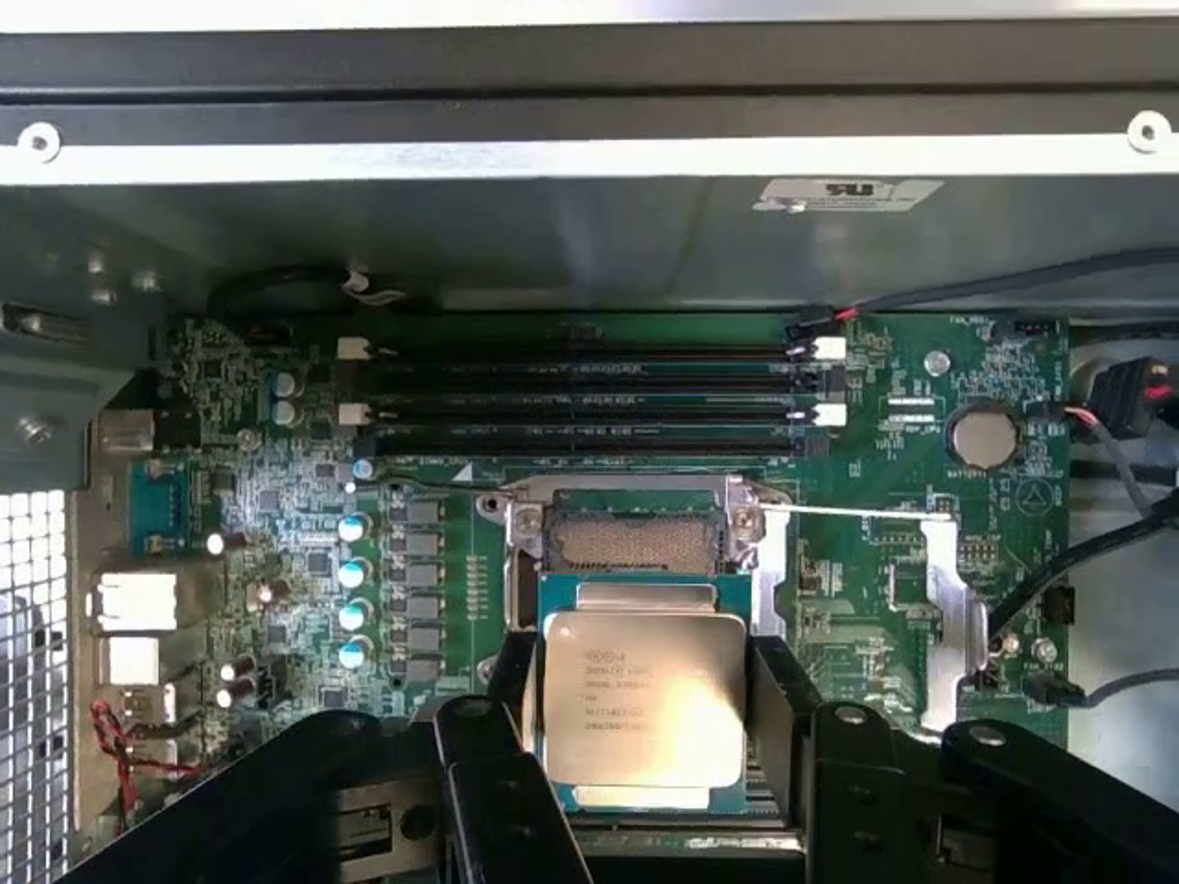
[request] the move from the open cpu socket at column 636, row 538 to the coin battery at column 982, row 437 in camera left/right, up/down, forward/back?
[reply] right: 11.3 centimeters, up: 3.3 centimeters, back: 0.2 centimeters
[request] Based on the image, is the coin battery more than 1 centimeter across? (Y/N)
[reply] Y
